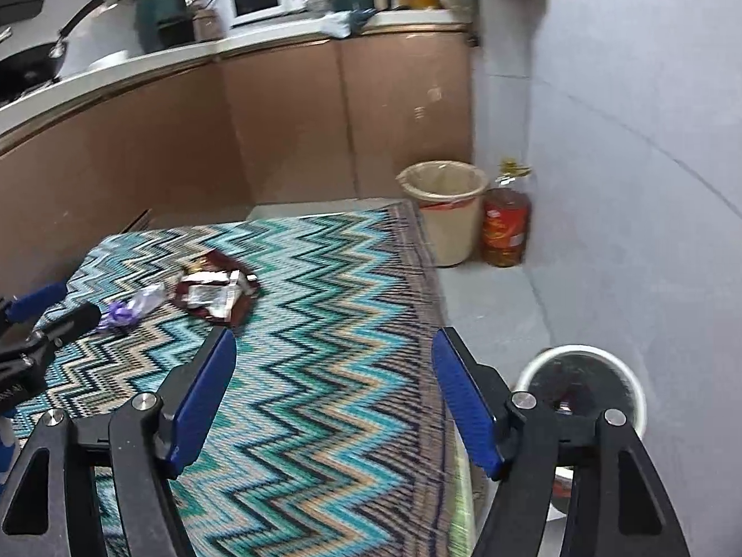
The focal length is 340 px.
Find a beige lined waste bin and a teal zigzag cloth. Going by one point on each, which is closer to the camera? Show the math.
Beige lined waste bin: pixel (445, 213), depth ≈ 95.0 cm
Teal zigzag cloth: pixel (317, 358), depth ≈ 30.9 cm
Compare the depths: 30.9 < 95.0
Answer: teal zigzag cloth
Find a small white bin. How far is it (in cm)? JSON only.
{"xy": [582, 394], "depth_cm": 46.2}
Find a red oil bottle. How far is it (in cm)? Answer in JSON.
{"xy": [506, 225], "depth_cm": 95.7}
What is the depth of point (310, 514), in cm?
18.7
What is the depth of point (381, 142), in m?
1.203
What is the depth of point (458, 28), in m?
0.911
